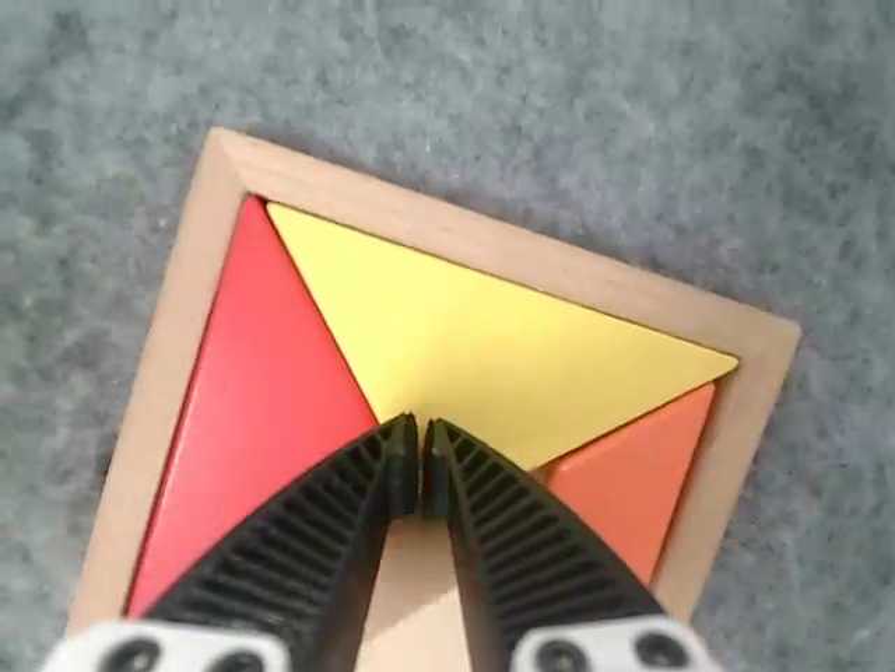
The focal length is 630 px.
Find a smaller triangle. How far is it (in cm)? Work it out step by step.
Position in the image: (620, 482)
Endpoints: (579, 449), (681, 484)
Apparent span = sqrt((681 - 579)^2 + (484 - 449)^2) = 108 px
Actual span ≈ 2.3 cm
Depth = focal length * actual span / apparent span = 630 * 2.3 / 108 = 13.4 cm
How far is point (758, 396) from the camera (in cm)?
13.5
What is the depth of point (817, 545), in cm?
14.5
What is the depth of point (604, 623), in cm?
7.9
